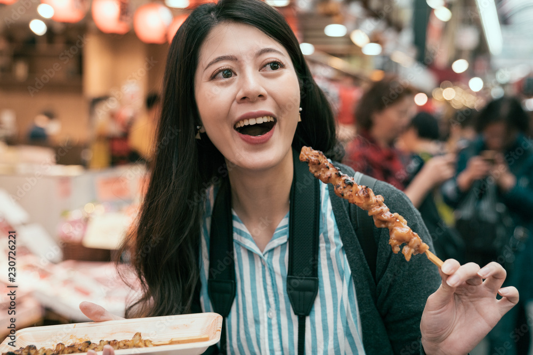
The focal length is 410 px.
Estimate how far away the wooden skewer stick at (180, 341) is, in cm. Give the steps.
Endpoints: (152, 343), (209, 338)
Real size ≈ 19.3 cm
Size in the image = √((209 - 152)² + (343 - 338)²) = 57 px
Depth = focal length × real size / size in the image = 410 × 19.3 / 57 = 138.8 cm
